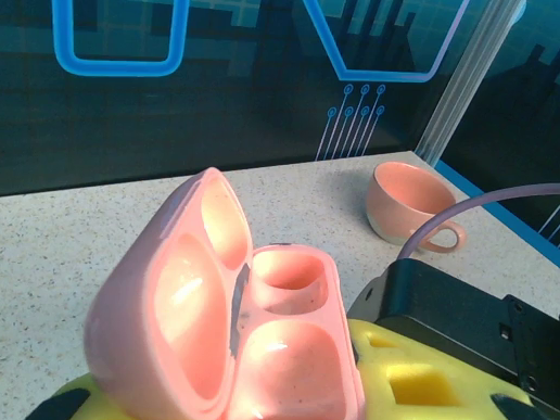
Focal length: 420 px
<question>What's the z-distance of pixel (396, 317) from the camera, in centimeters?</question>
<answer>15.2 centimeters</answer>
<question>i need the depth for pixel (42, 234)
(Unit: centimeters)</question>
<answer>44.1 centimeters</answer>
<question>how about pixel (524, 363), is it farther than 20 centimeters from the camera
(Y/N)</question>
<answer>N</answer>
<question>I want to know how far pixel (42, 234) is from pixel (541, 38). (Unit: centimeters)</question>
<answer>76.7 centimeters</answer>
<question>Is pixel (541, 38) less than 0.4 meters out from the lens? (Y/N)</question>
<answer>N</answer>
